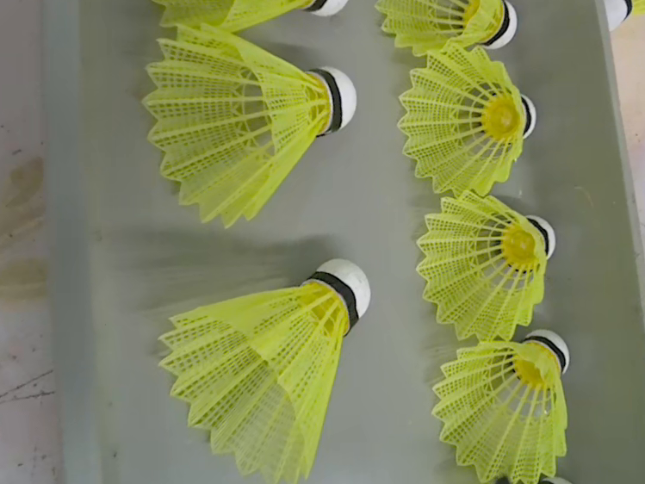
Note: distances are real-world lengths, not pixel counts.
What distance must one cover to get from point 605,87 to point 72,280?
0.25 metres

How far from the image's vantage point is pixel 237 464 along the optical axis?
21.8 cm

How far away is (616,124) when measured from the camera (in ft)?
0.90

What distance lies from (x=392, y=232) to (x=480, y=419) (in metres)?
0.10

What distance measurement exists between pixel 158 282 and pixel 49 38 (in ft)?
0.30

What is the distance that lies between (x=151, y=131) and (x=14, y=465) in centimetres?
11.0

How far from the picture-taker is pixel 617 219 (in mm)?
279

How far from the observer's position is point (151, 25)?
0.721ft

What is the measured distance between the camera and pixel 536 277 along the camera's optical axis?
25.9cm

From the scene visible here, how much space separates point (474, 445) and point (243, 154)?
17.5cm

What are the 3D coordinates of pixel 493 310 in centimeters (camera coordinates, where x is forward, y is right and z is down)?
(26.9, 8.1, 2.9)

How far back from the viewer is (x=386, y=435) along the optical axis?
10.35 inches

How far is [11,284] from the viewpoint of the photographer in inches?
7.76

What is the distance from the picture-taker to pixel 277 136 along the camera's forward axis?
0.19m

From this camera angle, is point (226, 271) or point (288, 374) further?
point (226, 271)

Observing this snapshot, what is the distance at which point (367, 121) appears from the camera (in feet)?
0.88

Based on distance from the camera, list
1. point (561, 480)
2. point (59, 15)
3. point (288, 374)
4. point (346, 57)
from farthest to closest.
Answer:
point (561, 480) > point (346, 57) > point (288, 374) > point (59, 15)

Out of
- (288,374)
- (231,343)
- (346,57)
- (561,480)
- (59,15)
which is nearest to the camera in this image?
(59,15)

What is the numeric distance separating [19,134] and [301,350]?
0.376 ft

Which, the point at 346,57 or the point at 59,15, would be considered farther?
the point at 346,57

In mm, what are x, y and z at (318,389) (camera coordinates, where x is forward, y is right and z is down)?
(196, 0, 45)

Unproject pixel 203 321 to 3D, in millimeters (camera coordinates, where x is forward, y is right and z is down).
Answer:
(206, -40, 25)

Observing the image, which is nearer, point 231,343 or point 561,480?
point 231,343
